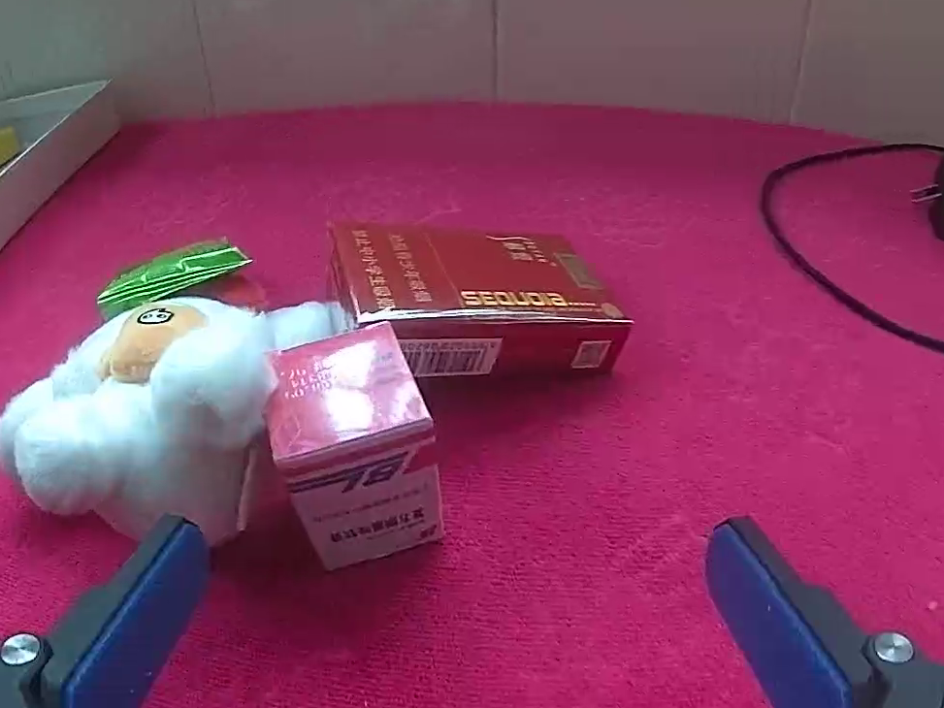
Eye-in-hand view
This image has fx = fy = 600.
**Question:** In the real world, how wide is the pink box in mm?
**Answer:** 32 millimeters

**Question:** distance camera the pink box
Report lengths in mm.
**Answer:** 115 millimeters

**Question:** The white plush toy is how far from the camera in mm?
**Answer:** 111 millimeters

